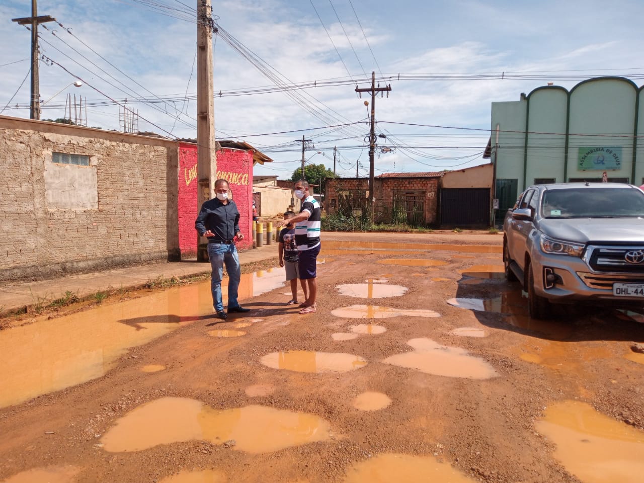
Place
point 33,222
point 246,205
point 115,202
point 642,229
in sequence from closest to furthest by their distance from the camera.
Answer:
point 642,229, point 33,222, point 115,202, point 246,205

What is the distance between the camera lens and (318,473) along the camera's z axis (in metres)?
2.71

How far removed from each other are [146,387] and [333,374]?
159 cm

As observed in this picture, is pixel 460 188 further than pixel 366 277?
Yes

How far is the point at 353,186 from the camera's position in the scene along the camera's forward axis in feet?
97.7

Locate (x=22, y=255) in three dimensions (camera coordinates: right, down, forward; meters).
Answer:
(-5.22, 0.24, 8.36)

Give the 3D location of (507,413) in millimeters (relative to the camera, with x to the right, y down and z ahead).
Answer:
(1326, 1229, 3434)

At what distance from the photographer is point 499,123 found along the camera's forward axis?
2980cm

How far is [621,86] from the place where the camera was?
28.4m

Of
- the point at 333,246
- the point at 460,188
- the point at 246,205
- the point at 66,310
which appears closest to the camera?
the point at 66,310

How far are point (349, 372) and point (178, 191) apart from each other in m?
8.59

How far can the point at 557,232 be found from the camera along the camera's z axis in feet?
18.4

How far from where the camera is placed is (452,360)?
455cm

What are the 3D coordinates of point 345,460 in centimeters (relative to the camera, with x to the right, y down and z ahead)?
(14, 129, 284)

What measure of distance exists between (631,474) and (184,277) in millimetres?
8237

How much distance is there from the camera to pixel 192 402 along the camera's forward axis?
3688 millimetres

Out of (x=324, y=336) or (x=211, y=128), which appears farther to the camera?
(x=211, y=128)

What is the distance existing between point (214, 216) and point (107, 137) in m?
5.04

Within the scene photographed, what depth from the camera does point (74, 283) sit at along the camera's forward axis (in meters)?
8.39

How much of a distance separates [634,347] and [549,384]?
4.80 ft

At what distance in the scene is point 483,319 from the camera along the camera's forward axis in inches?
240

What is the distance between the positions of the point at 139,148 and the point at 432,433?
9.46m

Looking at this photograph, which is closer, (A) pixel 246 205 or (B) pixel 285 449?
(B) pixel 285 449
